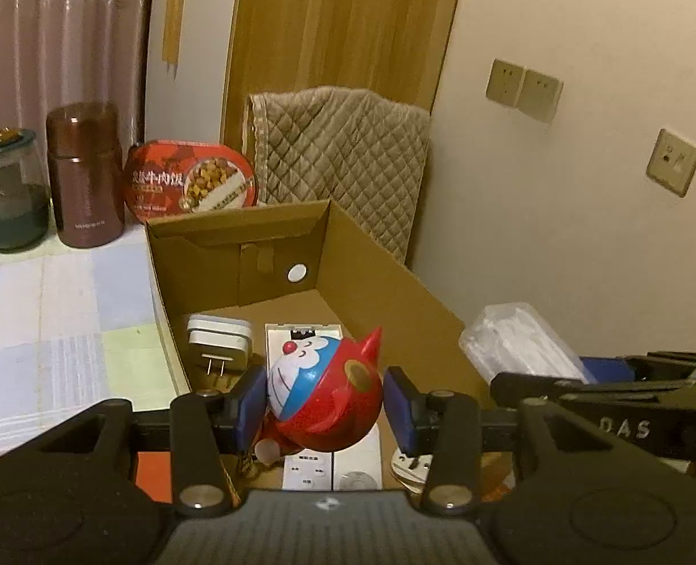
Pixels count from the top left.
The depth of the point at (x=501, y=119) exceeds that of the point at (x=2, y=292) by 39.3 centimeters.
From the lens, the point at (x=585, y=217) is about 71.2 centimeters away.
Comparing how far the point at (x=20, y=86) and the point at (x=326, y=402) are from the camera, the farther is the point at (x=20, y=86).
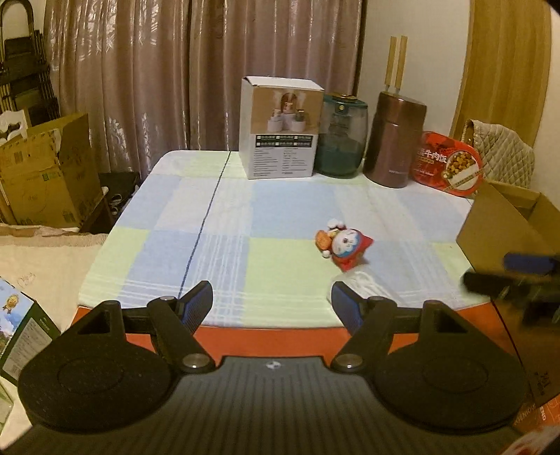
The depth of the point at (x=307, y=22) exceeds that of the point at (x=254, y=186) by 54.2 centimeters.
From the lens, the point at (x=280, y=84) is about 41.7 centimeters away.
Comparing how far the point at (x=410, y=126) and the point at (x=257, y=342) are from the camera, the farther is the point at (x=410, y=126).
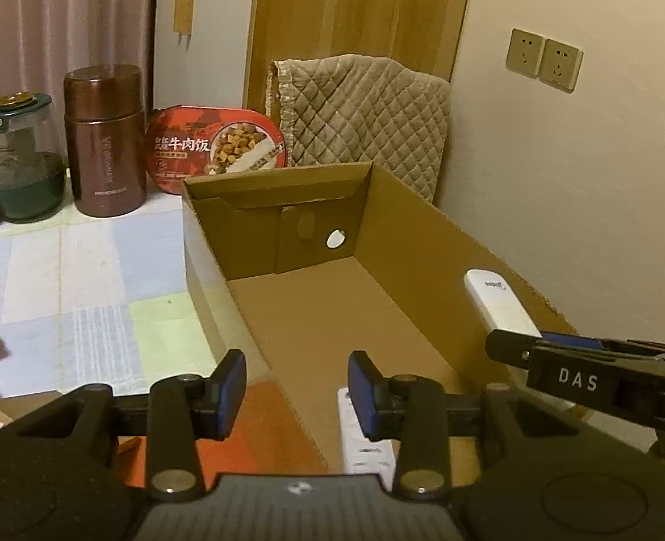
From the lens, the point at (x=275, y=295) is about 45.6 centimeters away.
Comparing how far the point at (x=159, y=248) and the point at (x=589, y=203) are from the camera, the farther is the point at (x=589, y=203).
